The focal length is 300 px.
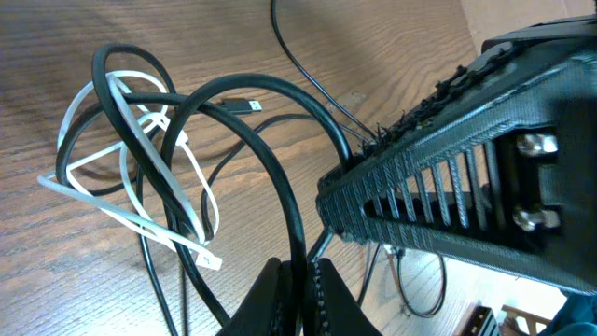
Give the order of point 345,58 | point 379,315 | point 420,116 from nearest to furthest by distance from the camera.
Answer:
point 420,116
point 379,315
point 345,58

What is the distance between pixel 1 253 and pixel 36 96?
0.352 ft

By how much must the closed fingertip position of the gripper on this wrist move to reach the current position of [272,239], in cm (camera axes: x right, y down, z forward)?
(-2.8, 3.9, 21.7)

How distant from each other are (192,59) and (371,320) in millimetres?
367

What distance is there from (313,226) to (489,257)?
0.877 ft

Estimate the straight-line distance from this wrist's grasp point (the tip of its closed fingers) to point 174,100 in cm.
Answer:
7.7

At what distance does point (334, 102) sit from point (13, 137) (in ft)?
1.02

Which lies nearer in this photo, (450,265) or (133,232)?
(133,232)

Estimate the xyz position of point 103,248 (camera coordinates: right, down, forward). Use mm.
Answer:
(-147, 60, 224)

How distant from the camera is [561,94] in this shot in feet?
0.21

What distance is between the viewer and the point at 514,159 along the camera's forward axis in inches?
3.18

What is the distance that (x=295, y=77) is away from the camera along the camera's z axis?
1.188ft

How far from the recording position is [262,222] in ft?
1.01

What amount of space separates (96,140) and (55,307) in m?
0.12

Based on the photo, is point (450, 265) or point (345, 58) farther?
point (450, 265)

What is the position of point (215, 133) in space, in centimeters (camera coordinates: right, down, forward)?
(-8.1, -3.3, 29.1)

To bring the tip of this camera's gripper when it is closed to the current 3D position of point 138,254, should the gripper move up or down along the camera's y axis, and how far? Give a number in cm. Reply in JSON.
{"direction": "down", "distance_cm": 3.4}

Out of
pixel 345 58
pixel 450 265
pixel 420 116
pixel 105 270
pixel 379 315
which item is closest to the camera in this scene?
pixel 420 116

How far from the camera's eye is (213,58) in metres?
0.30

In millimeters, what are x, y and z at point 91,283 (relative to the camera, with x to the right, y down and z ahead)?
(-151, 83, 217)

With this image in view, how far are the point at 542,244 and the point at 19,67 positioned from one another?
0.30 metres

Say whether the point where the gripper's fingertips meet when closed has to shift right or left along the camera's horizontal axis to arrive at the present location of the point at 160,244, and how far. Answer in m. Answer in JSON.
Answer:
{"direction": "left", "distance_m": 0.114}

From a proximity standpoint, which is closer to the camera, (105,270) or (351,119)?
(105,270)

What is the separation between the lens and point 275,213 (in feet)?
1.05

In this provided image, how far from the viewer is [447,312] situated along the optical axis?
487mm

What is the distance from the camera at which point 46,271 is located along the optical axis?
203 millimetres

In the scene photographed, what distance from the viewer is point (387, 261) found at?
0.42m
